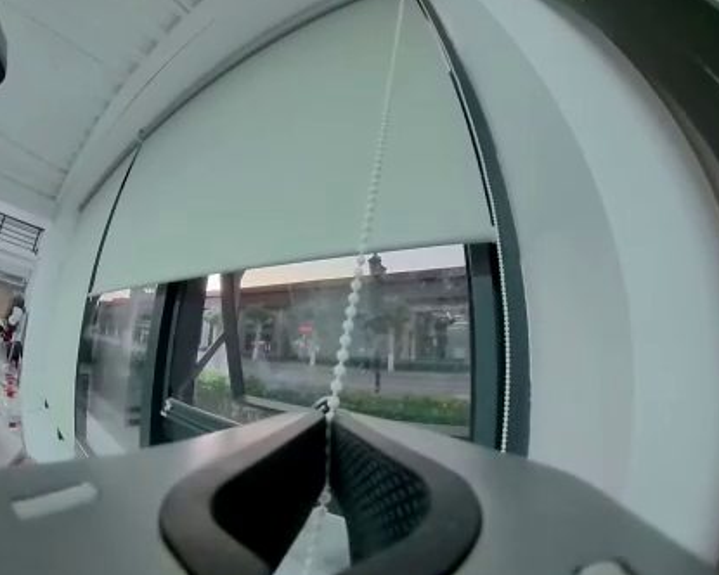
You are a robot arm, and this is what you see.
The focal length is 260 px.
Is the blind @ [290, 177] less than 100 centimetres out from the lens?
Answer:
Yes.
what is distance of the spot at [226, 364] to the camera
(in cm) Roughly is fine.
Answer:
~62 centimetres.
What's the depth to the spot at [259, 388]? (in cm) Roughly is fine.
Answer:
~56 centimetres.
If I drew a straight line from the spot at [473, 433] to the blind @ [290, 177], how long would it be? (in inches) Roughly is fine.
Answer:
~22 inches.
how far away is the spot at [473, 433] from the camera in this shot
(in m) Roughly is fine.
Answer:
~0.34 metres.
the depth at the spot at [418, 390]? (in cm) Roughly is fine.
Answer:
~44 centimetres.
